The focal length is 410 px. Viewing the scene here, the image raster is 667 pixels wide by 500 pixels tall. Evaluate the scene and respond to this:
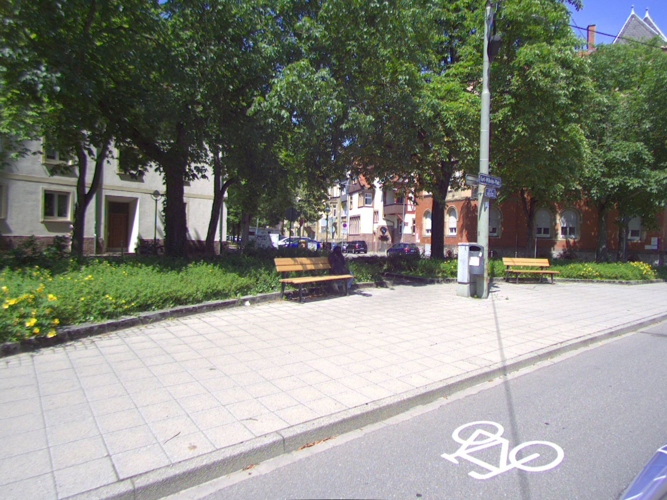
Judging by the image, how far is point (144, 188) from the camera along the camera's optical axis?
26.1 m

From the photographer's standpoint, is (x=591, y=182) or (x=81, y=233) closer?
(x=591, y=182)

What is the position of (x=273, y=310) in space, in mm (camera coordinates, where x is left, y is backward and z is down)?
(1033, -7183, 1012)

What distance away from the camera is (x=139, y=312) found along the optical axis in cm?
601

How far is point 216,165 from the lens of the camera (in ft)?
80.0

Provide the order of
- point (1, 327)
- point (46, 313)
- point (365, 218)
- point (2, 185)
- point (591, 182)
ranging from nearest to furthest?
point (1, 327) < point (46, 313) < point (591, 182) < point (2, 185) < point (365, 218)

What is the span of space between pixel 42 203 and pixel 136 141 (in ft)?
49.0

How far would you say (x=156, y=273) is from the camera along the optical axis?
7.80 metres

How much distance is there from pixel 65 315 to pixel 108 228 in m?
22.9

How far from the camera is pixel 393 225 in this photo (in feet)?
189

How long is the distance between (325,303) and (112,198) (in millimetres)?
22087

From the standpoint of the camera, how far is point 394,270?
15679mm

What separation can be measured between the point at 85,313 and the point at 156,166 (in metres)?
6.49

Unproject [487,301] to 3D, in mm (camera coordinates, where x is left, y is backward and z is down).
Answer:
(-3570, -9587, 1154)

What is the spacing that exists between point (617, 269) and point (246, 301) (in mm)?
15068

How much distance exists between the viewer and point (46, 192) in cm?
2259

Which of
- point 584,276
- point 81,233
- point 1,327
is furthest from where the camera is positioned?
point 81,233

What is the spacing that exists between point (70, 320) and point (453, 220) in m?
35.5

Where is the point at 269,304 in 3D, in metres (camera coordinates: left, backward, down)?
(1.19, -7.76, 0.98)

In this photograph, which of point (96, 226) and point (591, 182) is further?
point (96, 226)

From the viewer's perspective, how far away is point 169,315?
20.6 feet

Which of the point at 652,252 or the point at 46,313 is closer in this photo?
the point at 46,313

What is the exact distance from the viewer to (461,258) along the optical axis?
412 inches
